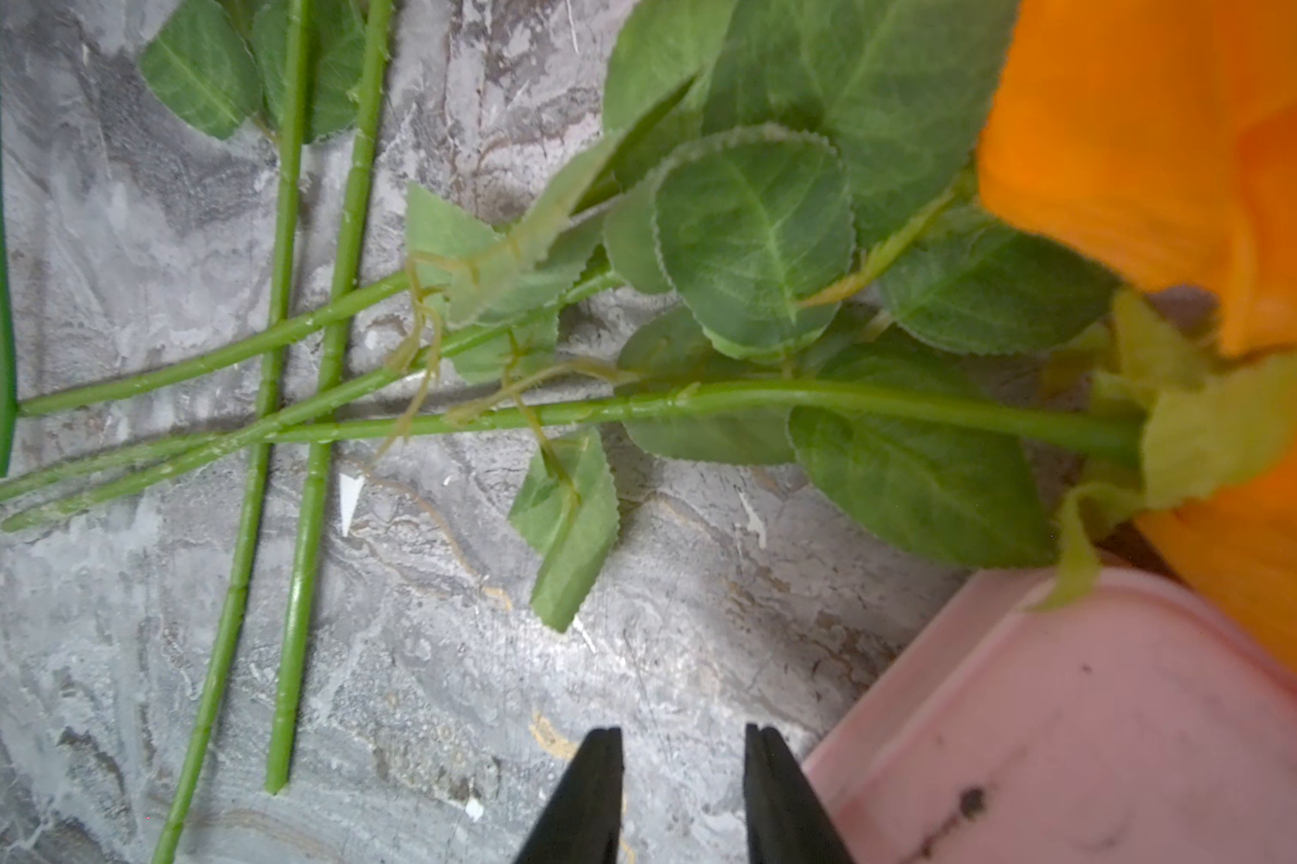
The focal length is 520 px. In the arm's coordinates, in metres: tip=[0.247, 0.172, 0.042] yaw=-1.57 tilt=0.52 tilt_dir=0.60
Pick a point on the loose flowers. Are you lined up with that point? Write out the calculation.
Loose flowers: pixel (860, 397)
Going straight down, the gripper lands at: (734, 671)
Gap right in the image ≈ 0.029 m
Gap up in the image ≈ 0.061 m
Image right, in the arm's axes = (cos(yaw), sin(yaw)) = (cos(-1.57), sin(-1.57)) = (0.001, -1.000)
Image up, in the arm's axes = (-sin(yaw), cos(yaw)) = (1.000, 0.001)
Move = gap right * image right + gap up * image up = 0.029 * (0.001, -1.000) + 0.061 * (1.000, 0.001) = (0.061, -0.029) m
New position = tip + move = (0.247, 0.172) + (0.061, -0.029) = (0.308, 0.143) m
Distance to move = sqrt(0.061^2 + (-0.029)^2) = 0.068 m
Lined up (within 0.02 m)? 0.068 >= 0.02, so no
